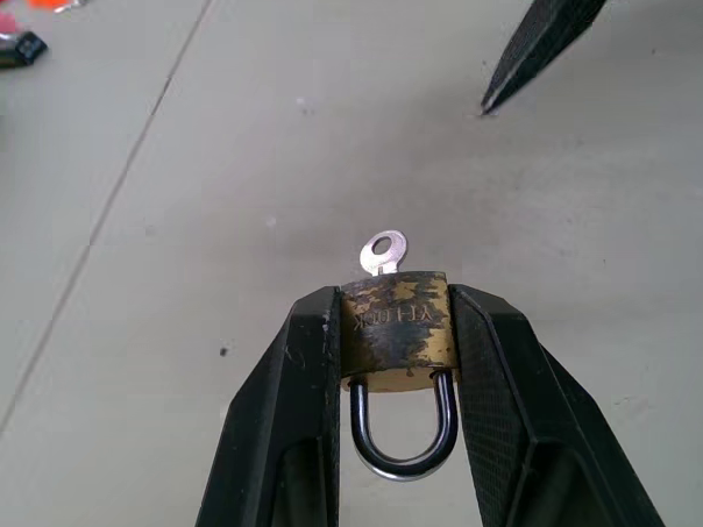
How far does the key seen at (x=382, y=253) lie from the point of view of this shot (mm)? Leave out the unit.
110

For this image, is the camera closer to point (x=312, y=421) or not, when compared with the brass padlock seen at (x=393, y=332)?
yes

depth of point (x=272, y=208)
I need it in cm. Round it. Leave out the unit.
21

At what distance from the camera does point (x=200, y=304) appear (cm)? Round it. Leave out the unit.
19

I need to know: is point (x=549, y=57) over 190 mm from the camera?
no

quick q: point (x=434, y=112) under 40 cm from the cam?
yes

